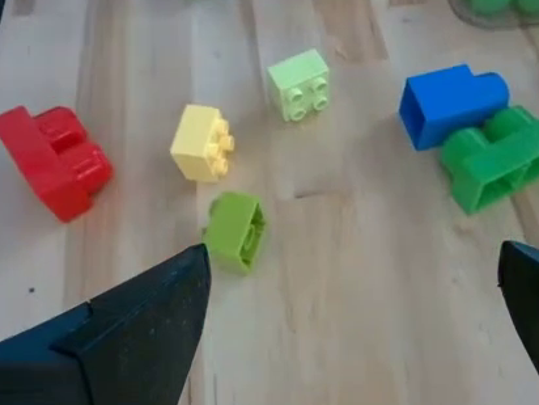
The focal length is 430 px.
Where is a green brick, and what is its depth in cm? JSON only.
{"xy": [237, 230], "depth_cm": 20.5}
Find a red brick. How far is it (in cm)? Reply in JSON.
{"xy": [54, 159], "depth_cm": 22.4}
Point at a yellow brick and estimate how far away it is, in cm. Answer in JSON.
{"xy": [199, 142], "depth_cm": 22.7}
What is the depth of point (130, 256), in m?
0.23
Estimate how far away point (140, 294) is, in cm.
7.6
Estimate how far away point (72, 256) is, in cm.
23.3
